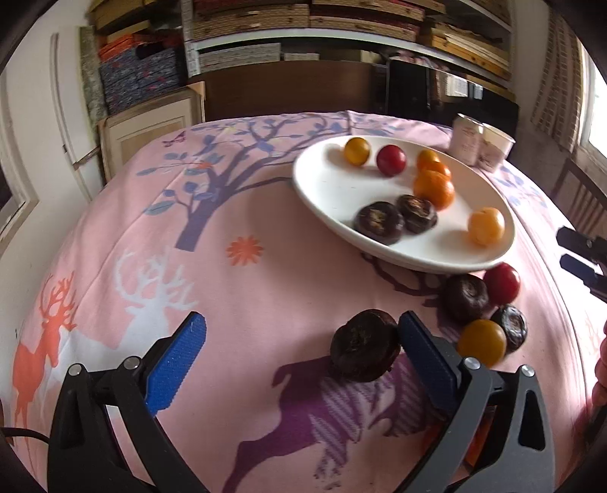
- Estimate how far from the lens the red plum near <391, 160> is.
- 10.0 inches
- Given 22 inches, is the white plate near <326, 189> nearer the camera than that? Reply YES or NO.
- YES
- distance from camera to the dark chestnut near <364, 345>?
- 4.2 inches
- depth check: the yellow fruit near <481, 342> vs the surface at <386, 85>, which is farther
- the surface at <386, 85>
- How far from the camera would you say the surface at <388, 416> is?
- 4.1 inches
- Compare the depth of the surface at <430, 137> and the surface at <371, 74>; which is closer to the camera?
- the surface at <430, 137>
- How much distance separates the camera from the surface at <183, 407>?
- 4.2 inches
